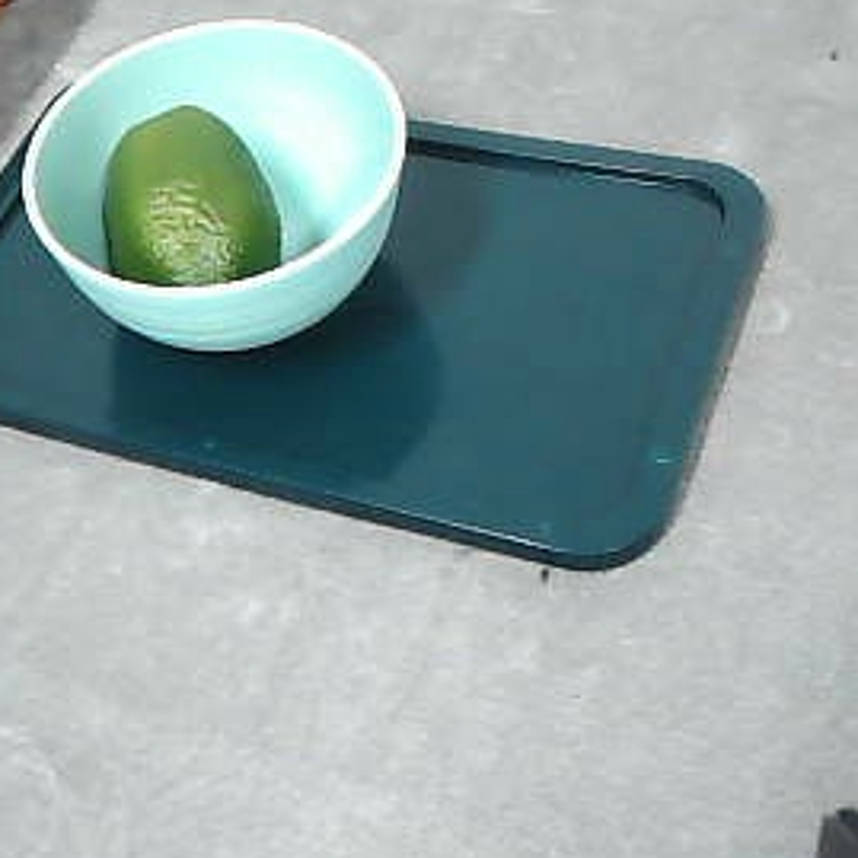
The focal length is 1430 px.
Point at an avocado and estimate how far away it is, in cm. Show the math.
Pixel: (186, 196)
Endpoints: (106, 196), (272, 196)
Size in pixels = 272 - 106 = 166 px
Real size ≈ 5.3 cm
Depth = focal length × real size / size in pixels = 1430 × 5.3 / 166 = 45.7 cm
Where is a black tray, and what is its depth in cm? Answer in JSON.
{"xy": [562, 365], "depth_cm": 45.1}
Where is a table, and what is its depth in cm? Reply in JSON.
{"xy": [215, 776], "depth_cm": 39.1}
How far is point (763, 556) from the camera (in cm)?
40.6
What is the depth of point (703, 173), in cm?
48.0
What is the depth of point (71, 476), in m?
0.459
